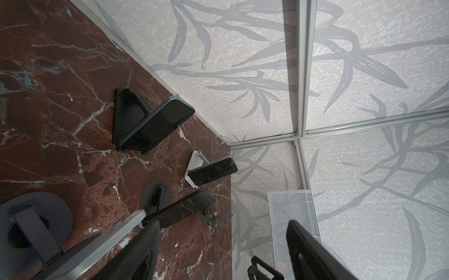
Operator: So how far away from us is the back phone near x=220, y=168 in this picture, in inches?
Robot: About 18.9 inches from the camera.
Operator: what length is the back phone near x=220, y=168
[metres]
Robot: Probably 0.144 metres.
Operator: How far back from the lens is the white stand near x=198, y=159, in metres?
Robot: 0.564 metres, roughly.
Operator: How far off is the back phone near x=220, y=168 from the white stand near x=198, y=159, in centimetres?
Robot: ~11.6 centimetres
